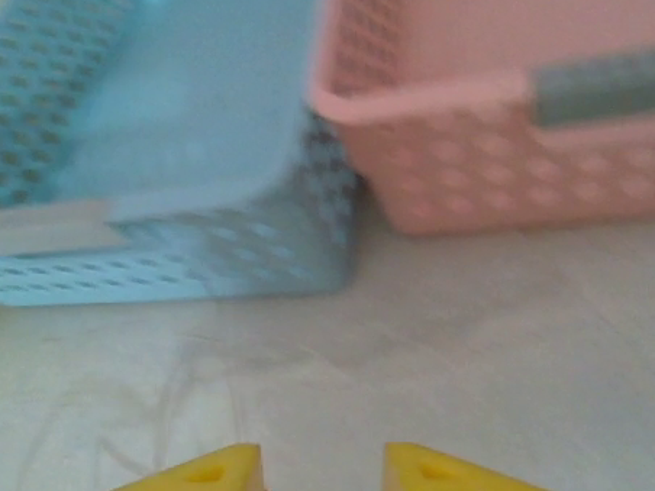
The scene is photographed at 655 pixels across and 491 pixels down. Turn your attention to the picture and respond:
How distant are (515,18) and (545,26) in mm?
17

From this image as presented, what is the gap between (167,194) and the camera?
177 millimetres

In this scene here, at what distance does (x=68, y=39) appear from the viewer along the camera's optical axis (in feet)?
1.18

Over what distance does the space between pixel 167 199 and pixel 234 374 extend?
0.287 ft

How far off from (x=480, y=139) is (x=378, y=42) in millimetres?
103

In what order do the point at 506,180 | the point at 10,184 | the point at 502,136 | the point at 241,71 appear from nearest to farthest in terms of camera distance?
the point at 502,136 < the point at 506,180 < the point at 10,184 < the point at 241,71

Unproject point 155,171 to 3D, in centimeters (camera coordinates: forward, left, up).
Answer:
(31.8, 9.6, 4.1)

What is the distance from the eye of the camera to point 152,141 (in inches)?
13.17

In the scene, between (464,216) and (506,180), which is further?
(464,216)

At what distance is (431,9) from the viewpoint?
31.3 cm

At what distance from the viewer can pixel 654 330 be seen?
188mm

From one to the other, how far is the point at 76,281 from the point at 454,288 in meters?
0.16

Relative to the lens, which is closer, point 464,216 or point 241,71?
point 464,216

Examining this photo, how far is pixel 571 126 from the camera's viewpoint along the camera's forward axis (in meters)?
0.16

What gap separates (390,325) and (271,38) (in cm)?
21.2

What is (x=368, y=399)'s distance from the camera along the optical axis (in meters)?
0.21

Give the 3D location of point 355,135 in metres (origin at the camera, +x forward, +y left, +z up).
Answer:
(0.174, -0.009, 0.033)

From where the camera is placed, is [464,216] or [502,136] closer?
[502,136]

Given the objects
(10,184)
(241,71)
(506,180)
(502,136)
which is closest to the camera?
(502,136)

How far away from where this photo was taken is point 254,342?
236mm

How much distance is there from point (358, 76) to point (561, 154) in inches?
3.20

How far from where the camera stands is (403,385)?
0.20 metres

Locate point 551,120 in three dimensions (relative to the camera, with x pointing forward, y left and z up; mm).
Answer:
(157, -61, 34)
